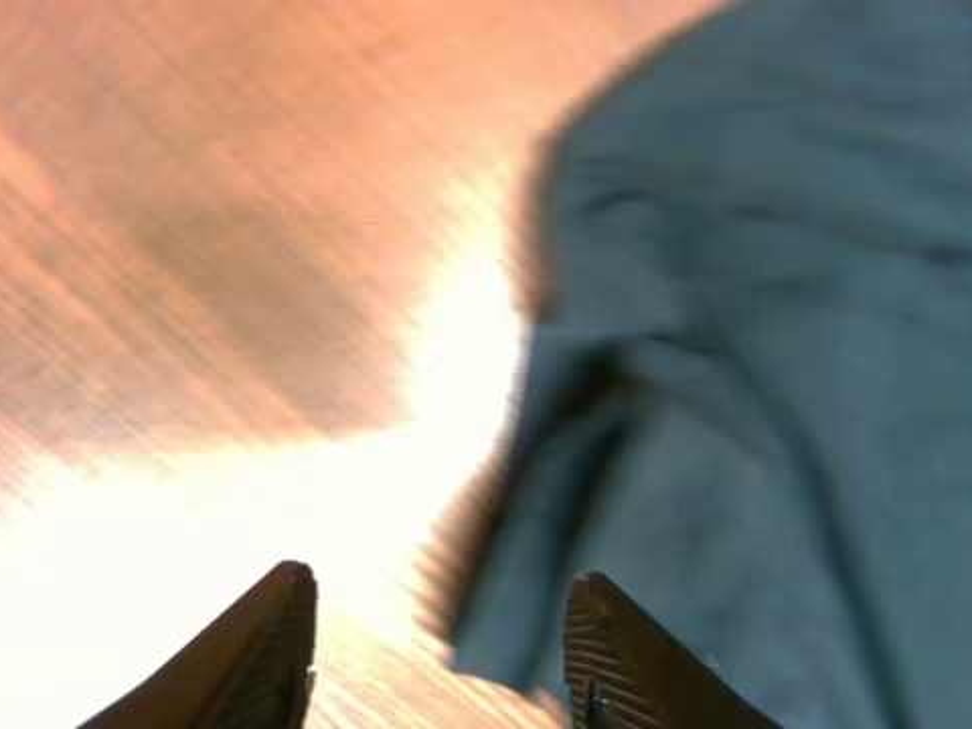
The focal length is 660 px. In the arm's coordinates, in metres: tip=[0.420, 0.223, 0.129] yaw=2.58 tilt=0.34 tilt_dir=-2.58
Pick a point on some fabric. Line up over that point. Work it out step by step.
Fabric: at (800, 446)
Going straight down, the gripper lands at: (382, 407)
Offset right in the picture ~ 0.158 m
Offset up in the picture ~ -0.019 m
Picture right, in the arm's axes = (cos(yaw), sin(yaw)) = (cos(2.58), sin(2.58)) = (-0.846, 0.533)
Picture up, in the arm's axes = (-sin(yaw), cos(yaw)) = (-0.533, -0.846)
Move = offset right * picture right + offset up * picture up = 0.158 * (-0.846, 0.533) + (-0.019) * (-0.533, -0.846) = (-0.124, 0.100) m
New position = tip + move = (0.420, 0.223) + (-0.124, 0.100) = (0.296, 0.323) m
Distance to move = sqrt((-0.124)**2 + 0.100**2) = 0.159 m
Lined up before the move (within 0.02 m)? 0.159 >= 0.02, so no
